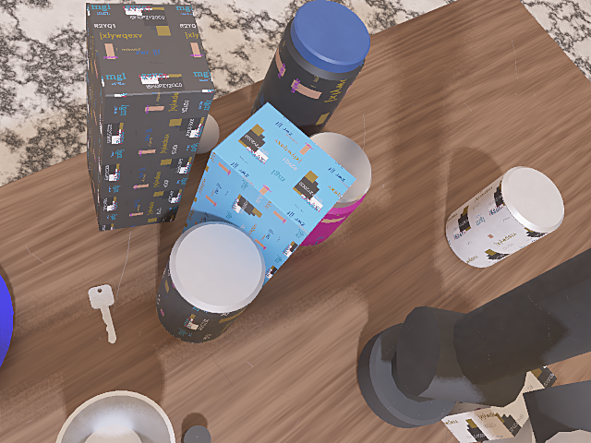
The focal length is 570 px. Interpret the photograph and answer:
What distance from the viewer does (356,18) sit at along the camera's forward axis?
0.526 metres

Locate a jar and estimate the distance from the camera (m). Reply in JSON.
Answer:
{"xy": [315, 65], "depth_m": 0.501}

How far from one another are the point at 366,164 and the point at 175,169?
17.4cm

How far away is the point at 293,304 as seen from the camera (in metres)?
0.554

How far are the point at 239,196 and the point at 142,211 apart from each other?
0.130m

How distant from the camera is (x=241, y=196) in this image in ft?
1.379

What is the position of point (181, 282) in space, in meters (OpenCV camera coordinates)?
(-0.083, 0.045, 0.413)

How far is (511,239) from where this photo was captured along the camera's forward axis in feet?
1.878

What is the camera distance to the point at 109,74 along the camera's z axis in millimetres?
349

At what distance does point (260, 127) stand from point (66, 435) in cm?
25.2

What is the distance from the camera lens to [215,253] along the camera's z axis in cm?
43.1

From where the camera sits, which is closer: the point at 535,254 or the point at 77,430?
the point at 77,430

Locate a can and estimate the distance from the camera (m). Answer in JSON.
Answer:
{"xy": [505, 217], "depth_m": 0.557}

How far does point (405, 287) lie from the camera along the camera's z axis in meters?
0.603

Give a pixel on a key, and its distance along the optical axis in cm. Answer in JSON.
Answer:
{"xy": [103, 305], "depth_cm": 49.4}

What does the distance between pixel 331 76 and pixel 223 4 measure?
1.293 metres

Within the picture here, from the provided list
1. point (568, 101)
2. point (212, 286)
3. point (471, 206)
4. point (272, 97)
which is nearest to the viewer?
point (212, 286)

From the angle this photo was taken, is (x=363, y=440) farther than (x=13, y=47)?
No

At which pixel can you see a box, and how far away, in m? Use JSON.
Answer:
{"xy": [143, 109], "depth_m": 0.366}

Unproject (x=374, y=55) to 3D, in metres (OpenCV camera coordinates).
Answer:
(0.102, -0.214, 0.731)

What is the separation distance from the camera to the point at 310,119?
1.858 ft
